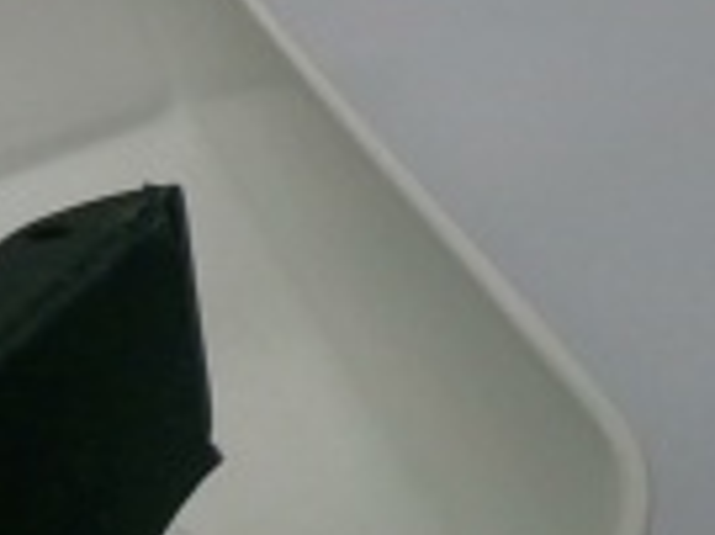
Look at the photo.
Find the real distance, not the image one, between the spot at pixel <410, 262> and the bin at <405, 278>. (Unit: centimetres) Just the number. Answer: 0.7
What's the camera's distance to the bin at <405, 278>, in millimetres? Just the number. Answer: 187
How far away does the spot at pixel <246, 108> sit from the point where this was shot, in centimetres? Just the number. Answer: 26.8
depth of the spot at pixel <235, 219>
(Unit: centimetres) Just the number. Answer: 32.1
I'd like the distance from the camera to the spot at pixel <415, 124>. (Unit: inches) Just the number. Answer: 13.6
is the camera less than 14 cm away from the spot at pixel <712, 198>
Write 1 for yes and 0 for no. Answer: 0
